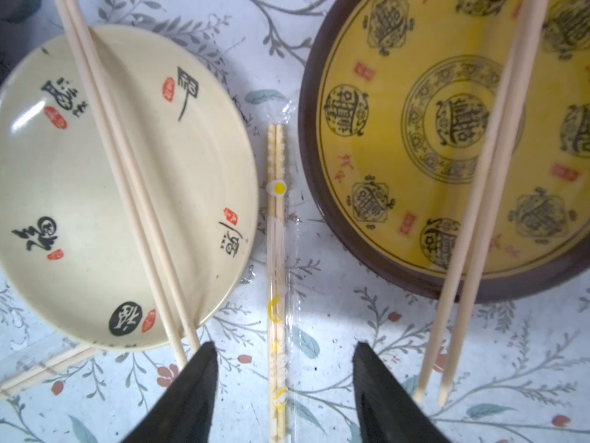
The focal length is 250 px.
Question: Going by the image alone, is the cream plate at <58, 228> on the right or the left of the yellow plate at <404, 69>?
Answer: left

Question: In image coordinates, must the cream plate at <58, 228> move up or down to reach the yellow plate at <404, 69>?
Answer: up

